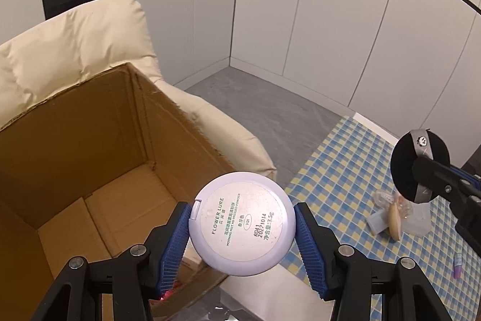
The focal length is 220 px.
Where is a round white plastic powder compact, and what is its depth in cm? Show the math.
Position in the image: (242, 229)
Edges: (193, 204), (291, 244)
Size in the image = √((291 − 193)² + (244 − 204)²) = 106 px
Real size ≈ 5.5 cm
Distance = focal length × real size / size in the image = 220 × 5.5 / 106 = 11.4 cm
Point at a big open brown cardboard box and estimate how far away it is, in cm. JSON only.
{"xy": [61, 167], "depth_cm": 27.1}
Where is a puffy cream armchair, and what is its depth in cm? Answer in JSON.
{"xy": [61, 51], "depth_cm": 32.5}
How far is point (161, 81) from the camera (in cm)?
44.6
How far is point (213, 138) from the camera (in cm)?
35.8
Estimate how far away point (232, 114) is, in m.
1.20
